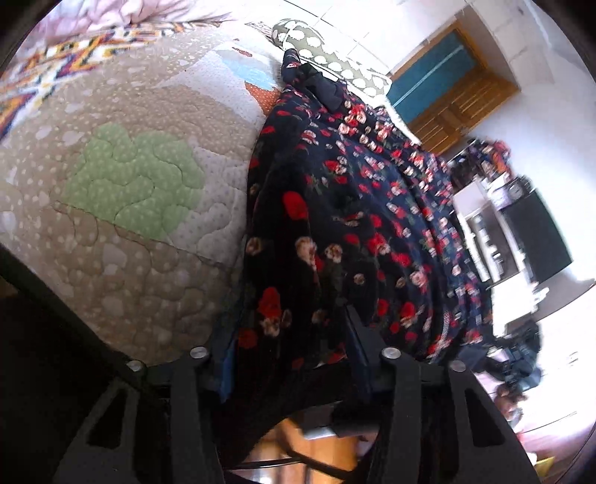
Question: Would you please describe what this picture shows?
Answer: The picture shows a wide-angle view of a bedroom from a gripper camera, with a dark fabric covered in red and pale flowers lying along the edge of a bed with a patchwork quilt, and a wooden door and a dark screen in the background.

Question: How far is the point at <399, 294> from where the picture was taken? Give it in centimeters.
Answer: 17.3cm

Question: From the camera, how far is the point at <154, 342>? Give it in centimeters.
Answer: 7.7cm

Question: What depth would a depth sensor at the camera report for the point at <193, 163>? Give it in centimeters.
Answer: 11.6cm

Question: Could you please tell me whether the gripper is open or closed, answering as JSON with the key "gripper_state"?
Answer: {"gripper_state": "open"}

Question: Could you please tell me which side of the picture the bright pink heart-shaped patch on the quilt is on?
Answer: The heart-shaped patch on the left of the picture is actually light green, not bright pink.

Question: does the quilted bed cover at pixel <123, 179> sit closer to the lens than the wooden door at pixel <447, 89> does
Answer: yes

